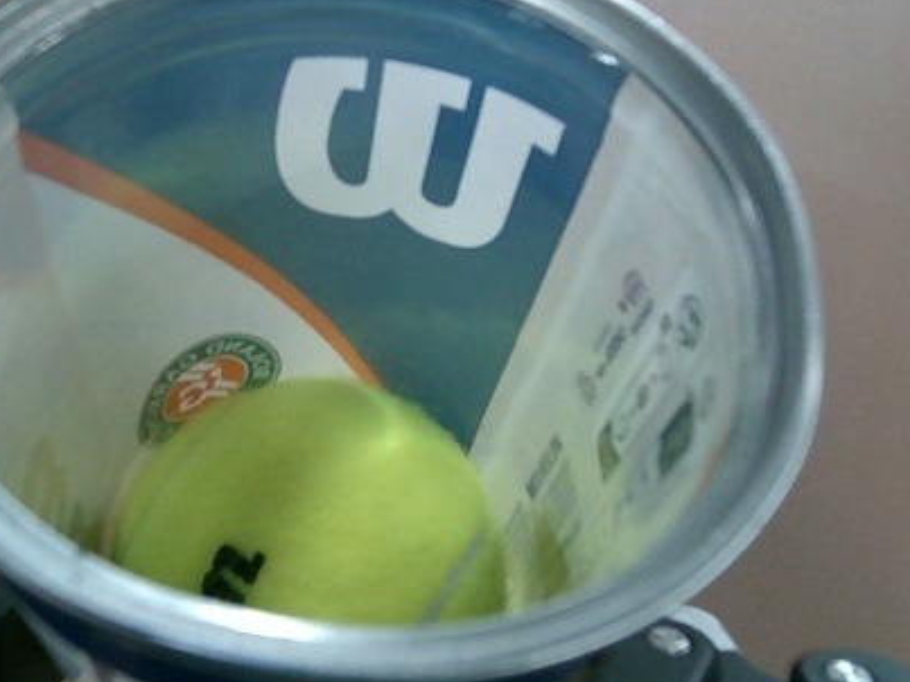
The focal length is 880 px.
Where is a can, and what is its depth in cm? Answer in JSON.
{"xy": [249, 152], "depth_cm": 15.4}
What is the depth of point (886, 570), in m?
0.265
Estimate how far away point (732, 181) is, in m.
0.117
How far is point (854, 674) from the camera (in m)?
0.100
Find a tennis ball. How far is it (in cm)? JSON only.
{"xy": [310, 497], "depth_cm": 16.4}
